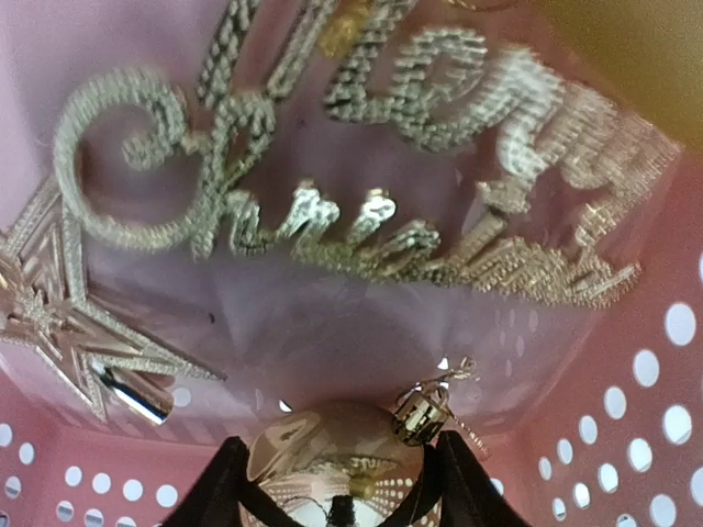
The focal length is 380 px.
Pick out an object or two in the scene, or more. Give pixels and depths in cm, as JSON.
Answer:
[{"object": "metal cap", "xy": [423, 415], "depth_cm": 8.8}, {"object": "silver star", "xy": [66, 318], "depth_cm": 7.3}, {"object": "shiny gold bauble", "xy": [342, 455], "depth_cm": 7.9}]

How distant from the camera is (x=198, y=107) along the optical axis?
0.161ft

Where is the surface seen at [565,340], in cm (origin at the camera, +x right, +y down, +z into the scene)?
(5.8, 2.0, 8.7)

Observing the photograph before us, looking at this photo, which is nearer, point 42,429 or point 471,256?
point 471,256

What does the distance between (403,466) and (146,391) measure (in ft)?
0.23

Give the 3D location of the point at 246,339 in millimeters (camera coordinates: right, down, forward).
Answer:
(-22, 17, 82)

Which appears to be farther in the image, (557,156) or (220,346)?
(220,346)

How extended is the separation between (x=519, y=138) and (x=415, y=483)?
2.92 inches

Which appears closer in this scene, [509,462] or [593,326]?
[593,326]

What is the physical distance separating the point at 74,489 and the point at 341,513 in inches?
4.55

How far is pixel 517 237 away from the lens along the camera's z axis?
0.07 meters

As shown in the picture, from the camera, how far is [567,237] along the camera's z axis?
65mm

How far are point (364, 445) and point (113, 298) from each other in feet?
0.22

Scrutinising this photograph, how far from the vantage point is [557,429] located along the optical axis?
0.10 m

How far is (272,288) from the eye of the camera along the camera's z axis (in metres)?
0.07

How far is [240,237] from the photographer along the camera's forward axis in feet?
0.21

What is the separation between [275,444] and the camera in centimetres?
8.5

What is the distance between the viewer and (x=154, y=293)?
0.238ft
